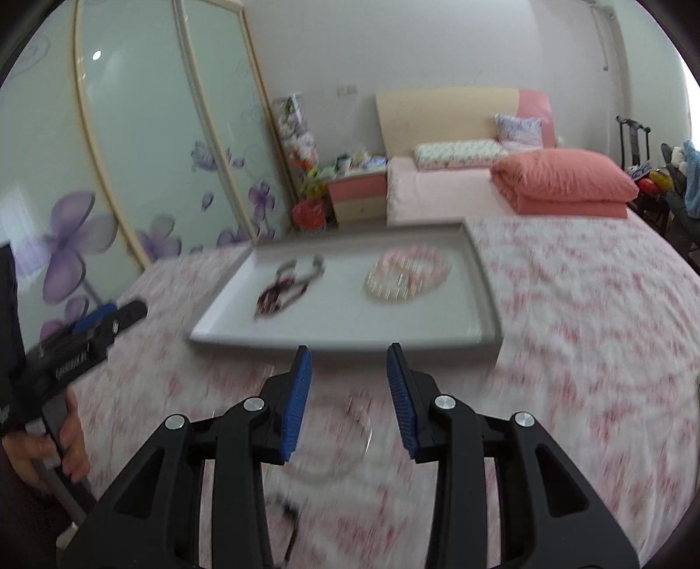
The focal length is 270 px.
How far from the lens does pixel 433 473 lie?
5.56 inches

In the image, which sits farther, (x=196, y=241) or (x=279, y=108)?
(x=279, y=108)

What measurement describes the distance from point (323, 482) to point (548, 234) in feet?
1.384

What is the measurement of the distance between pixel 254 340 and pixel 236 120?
182.9 centimetres

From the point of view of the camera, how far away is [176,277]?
482 mm

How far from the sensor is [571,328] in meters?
0.194

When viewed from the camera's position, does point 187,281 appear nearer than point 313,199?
Yes

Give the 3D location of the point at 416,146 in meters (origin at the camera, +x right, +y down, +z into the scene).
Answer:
(0.524, -1.078, 1.874)

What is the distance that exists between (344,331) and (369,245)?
0.496 feet

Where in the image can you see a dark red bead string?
[276,298]

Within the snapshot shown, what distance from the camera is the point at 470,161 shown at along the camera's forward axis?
1.493 metres

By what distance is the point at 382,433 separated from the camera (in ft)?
0.576

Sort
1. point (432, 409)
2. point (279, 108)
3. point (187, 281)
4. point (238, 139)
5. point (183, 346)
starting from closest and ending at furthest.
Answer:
point (432, 409)
point (183, 346)
point (187, 281)
point (238, 139)
point (279, 108)

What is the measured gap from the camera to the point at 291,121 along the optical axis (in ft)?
5.850

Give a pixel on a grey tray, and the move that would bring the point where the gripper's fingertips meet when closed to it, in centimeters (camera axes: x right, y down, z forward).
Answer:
[481,280], offset (13.2, -4.0, 12.1)

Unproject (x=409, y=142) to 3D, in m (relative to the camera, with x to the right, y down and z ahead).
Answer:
(0.468, -1.116, 1.876)

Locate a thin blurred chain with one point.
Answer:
[350, 442]

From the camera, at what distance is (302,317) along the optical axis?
29.9 cm

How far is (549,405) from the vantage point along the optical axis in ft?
0.491

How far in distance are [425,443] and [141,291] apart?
2.112ft
